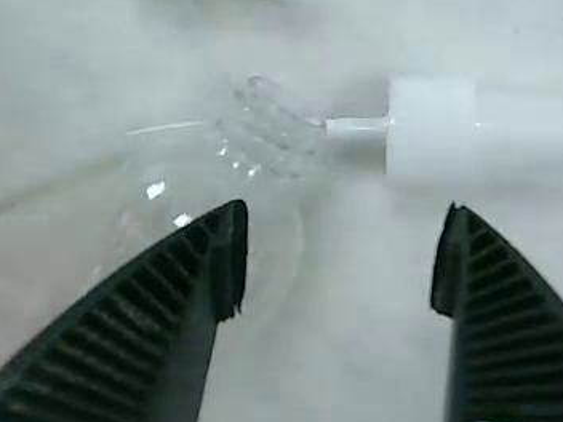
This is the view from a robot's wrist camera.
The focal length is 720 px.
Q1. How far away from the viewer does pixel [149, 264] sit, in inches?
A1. ~5 inches

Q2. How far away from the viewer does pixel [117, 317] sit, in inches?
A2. ~4 inches

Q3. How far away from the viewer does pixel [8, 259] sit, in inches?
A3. ~7 inches

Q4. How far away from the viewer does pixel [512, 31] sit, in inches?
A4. ~6 inches

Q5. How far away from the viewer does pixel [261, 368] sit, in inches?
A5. ~7 inches

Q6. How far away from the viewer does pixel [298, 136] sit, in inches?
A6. ~7 inches

